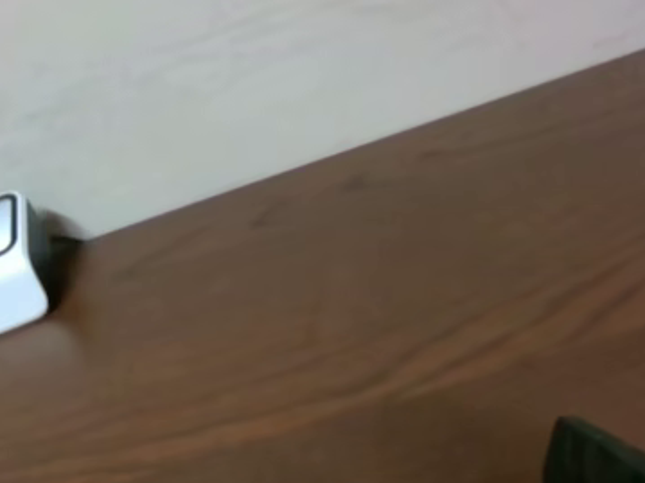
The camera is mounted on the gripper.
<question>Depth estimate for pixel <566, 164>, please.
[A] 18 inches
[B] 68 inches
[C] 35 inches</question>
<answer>[A] 18 inches</answer>
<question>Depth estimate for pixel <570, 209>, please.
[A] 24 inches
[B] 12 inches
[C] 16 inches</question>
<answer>[C] 16 inches</answer>
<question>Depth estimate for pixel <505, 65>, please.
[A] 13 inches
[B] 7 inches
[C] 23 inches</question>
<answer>[C] 23 inches</answer>
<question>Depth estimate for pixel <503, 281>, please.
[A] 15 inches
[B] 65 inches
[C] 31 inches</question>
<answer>[A] 15 inches</answer>
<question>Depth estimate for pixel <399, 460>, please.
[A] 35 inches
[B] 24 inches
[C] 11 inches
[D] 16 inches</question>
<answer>[C] 11 inches</answer>
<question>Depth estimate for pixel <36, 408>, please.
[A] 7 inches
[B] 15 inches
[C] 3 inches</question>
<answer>[B] 15 inches</answer>
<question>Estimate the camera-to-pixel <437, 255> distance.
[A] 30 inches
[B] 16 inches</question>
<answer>[B] 16 inches</answer>
